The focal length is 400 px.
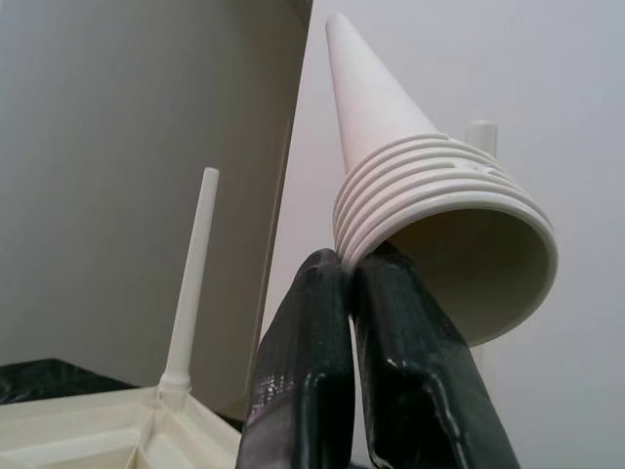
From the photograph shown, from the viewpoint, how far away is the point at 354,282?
0.256ft

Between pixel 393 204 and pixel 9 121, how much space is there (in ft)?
3.282

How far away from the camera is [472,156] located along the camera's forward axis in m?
0.089

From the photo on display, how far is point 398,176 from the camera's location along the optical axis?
8.5 cm

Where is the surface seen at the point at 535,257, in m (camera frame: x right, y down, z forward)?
(0.050, 0.006, 0.087)

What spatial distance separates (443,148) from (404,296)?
1.67 inches

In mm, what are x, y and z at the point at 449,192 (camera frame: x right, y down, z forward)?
(27, -7, 77)

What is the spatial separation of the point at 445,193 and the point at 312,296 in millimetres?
33

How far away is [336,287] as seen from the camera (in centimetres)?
7.1

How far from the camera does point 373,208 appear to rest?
0.273 ft

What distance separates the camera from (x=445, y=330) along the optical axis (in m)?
0.064

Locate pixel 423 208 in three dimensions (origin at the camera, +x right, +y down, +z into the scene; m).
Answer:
(0.021, -0.004, 0.076)

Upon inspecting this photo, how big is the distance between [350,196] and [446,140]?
0.028 metres

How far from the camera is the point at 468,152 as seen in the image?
9.1 centimetres

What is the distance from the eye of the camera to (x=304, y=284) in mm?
73

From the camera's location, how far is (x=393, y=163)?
0.089m
